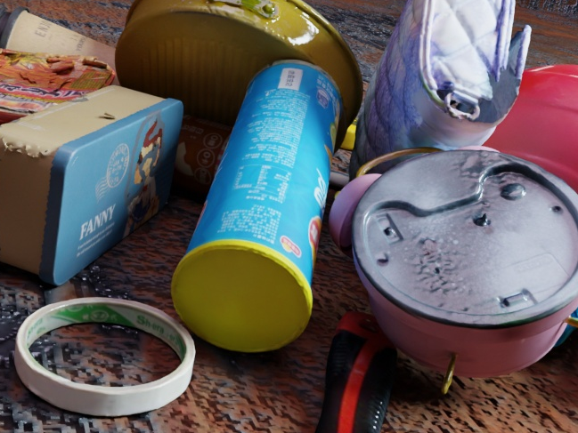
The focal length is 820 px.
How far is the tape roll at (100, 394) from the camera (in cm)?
39.4
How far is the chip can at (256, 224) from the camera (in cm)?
49.0
